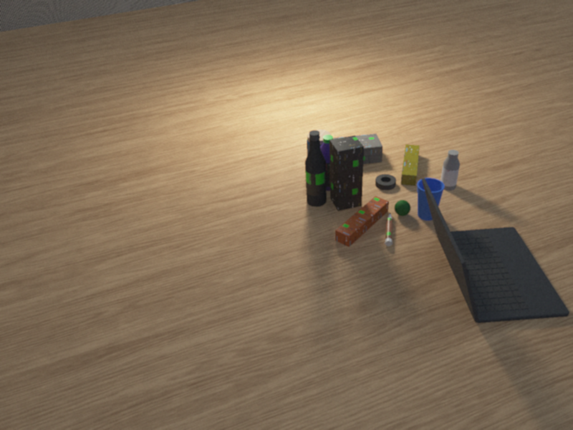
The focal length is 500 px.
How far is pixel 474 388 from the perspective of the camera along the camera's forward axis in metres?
0.97

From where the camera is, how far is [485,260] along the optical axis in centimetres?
123.2

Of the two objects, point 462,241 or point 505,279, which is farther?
point 462,241

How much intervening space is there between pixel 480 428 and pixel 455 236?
534mm

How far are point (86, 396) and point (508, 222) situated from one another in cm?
113.1

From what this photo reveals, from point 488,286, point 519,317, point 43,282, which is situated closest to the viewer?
point 519,317

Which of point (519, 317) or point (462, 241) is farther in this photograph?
point (462, 241)

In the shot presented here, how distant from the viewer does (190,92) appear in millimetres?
2212

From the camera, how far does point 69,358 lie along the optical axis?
1.09m

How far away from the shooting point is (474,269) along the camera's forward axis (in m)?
1.21

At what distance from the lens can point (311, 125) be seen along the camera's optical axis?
1889mm

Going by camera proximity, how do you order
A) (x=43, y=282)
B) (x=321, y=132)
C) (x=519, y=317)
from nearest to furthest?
(x=519, y=317)
(x=43, y=282)
(x=321, y=132)

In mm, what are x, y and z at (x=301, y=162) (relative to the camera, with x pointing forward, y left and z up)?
(1679, -50, 178)

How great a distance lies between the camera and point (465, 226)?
53.56 inches

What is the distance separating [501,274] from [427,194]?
261 millimetres

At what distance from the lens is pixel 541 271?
118.9cm

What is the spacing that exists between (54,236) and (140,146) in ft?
1.73

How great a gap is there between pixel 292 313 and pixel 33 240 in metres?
0.81

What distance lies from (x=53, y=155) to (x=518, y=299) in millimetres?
1606

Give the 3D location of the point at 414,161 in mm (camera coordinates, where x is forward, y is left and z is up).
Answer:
(1568, -404, 169)

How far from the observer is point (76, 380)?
41.07 inches

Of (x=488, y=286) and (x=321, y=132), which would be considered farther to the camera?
(x=321, y=132)

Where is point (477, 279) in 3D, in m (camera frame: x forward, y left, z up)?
(1.181, -0.455, -0.154)
